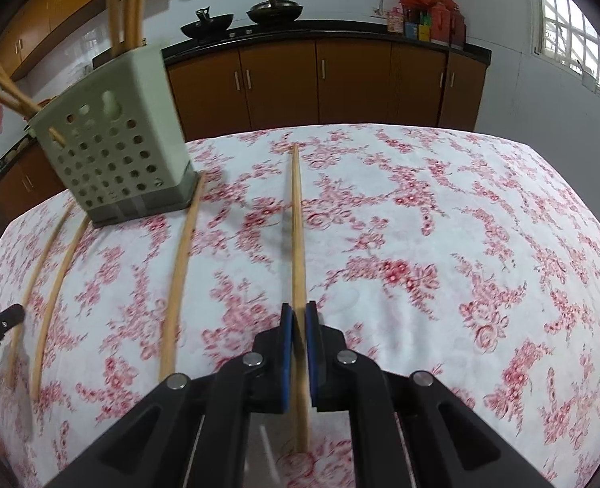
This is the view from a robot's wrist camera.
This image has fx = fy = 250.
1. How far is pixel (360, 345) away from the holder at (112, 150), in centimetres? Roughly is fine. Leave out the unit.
22
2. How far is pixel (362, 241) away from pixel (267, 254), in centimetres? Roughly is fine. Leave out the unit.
6
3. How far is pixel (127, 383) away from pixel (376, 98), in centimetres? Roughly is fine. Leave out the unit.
152
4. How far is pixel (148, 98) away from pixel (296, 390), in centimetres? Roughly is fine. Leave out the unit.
20
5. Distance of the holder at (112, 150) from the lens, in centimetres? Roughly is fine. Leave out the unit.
14
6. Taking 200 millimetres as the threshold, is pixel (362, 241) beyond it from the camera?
nope
